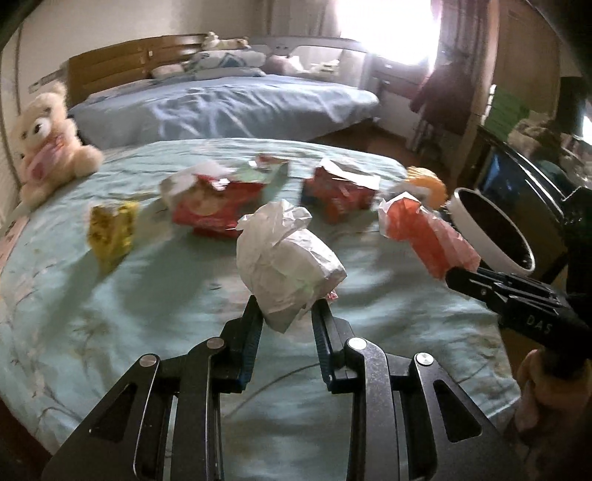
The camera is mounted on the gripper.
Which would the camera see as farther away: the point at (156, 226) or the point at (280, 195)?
The point at (280, 195)
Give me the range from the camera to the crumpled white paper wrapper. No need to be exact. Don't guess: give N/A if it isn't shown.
100 mm
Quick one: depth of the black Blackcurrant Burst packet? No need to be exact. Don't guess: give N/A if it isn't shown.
N/A
